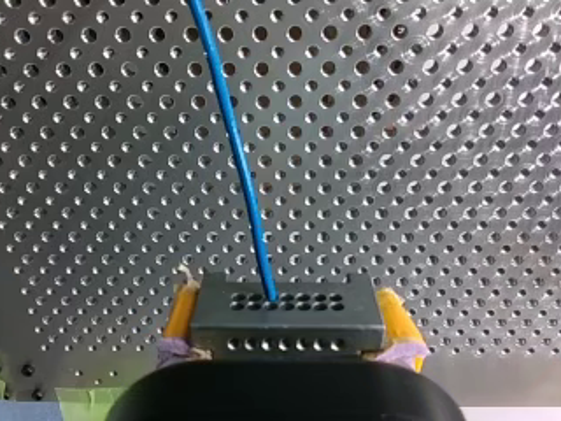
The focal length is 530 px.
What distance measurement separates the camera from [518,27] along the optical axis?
296mm

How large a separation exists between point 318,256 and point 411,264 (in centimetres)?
6.7

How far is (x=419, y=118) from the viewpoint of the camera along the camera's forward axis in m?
0.323

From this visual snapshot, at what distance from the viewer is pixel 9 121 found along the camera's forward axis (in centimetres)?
33.3

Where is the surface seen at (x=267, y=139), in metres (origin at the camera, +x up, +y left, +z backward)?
(0.045, 0.008, -0.333)

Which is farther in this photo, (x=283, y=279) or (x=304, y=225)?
(x=283, y=279)

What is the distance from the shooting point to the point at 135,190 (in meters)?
0.354

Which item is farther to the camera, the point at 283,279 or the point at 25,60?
the point at 283,279

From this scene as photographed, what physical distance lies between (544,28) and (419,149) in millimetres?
93

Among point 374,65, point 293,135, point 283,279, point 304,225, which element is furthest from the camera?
point 283,279

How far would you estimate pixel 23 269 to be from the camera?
39.0 centimetres

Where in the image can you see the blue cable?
[235,148]

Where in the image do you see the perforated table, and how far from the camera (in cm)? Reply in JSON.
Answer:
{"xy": [475, 158], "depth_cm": 33.8}

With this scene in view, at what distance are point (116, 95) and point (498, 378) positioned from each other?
36.2 centimetres

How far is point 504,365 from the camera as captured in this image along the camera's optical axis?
0.423 metres

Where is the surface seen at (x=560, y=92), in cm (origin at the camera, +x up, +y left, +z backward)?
(7.0, -16.4, -31.4)

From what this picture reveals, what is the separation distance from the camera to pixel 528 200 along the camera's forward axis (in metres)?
0.349

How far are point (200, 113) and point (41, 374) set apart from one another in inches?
10.95

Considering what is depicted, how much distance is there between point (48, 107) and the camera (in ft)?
1.074

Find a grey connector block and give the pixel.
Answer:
(288,314)
